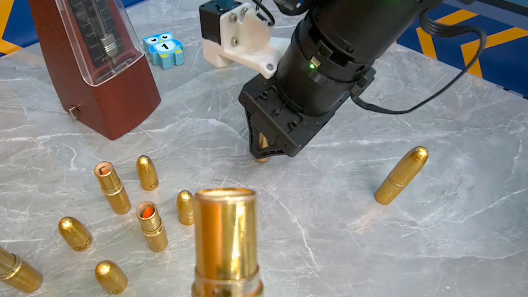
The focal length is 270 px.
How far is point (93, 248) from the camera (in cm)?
25.7
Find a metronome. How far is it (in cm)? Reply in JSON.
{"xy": [98, 67], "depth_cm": 28.5}
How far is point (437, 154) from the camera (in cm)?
34.4
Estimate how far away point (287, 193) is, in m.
0.300
